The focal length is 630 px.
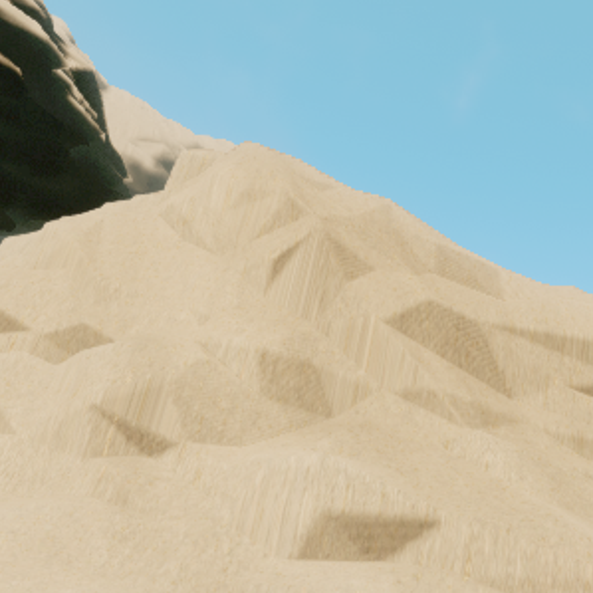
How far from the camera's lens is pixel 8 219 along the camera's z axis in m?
14.9

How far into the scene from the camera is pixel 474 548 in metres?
1.43

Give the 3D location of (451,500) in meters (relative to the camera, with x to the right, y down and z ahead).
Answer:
(0.41, 0.54, 1.58)

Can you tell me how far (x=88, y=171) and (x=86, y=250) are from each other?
42.4 ft

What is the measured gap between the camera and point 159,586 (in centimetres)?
151

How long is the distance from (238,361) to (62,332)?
0.92 meters

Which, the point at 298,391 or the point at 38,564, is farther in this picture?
the point at 298,391

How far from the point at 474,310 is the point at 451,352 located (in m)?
0.28

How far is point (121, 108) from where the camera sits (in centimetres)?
9147

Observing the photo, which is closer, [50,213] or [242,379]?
[242,379]

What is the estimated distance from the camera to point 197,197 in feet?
11.5

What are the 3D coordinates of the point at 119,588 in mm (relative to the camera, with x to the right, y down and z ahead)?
(-415, 702, 1531)

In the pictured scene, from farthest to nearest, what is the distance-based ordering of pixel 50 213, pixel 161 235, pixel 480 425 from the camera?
pixel 50 213 → pixel 161 235 → pixel 480 425

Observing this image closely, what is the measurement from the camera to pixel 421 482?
1676 mm

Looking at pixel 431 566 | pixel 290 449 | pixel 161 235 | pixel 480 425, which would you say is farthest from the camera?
pixel 161 235

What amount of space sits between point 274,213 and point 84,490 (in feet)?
4.91

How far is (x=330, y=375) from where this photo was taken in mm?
2322

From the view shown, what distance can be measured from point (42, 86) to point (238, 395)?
12.8m

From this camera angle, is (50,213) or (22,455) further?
(50,213)

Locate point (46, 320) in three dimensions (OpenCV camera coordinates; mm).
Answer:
(-1005, 133, 2943)

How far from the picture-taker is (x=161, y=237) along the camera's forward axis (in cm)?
343

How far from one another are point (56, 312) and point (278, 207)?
1.04m

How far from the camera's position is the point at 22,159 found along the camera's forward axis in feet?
45.7
